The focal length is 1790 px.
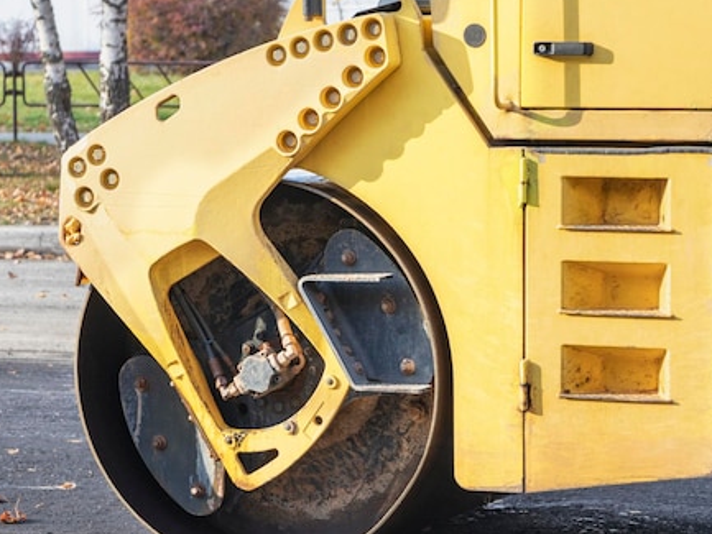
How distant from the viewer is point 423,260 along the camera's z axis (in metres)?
5.17

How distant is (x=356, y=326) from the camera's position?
5.37 metres

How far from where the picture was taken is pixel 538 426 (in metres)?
5.08

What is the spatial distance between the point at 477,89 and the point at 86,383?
1.67 meters

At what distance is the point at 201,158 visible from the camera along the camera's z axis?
536 centimetres

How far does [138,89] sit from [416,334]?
21.3 meters

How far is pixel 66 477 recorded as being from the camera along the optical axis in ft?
23.1

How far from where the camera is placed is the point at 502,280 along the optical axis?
16.6ft

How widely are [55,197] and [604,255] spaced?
12012 millimetres

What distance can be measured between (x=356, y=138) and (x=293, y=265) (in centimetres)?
50

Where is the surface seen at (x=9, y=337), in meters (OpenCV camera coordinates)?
(-2.00, 0.41, 10.31)

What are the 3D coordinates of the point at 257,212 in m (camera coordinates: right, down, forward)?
(-0.29, -0.16, 5.34)

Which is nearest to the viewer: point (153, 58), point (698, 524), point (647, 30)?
point (647, 30)

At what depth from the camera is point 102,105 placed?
16136 mm

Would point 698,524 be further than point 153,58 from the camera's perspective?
No

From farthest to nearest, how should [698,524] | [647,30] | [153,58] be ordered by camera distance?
[153,58] > [698,524] > [647,30]

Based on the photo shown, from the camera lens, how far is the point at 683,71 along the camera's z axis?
4.88m

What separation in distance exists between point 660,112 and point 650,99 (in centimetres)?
5

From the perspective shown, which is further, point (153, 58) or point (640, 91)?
point (153, 58)

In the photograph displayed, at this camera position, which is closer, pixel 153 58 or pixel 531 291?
pixel 531 291

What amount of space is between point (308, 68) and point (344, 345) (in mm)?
829

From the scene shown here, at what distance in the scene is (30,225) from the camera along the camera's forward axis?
1441 cm

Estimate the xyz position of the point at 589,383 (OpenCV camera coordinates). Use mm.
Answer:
(661, 330, 5068)
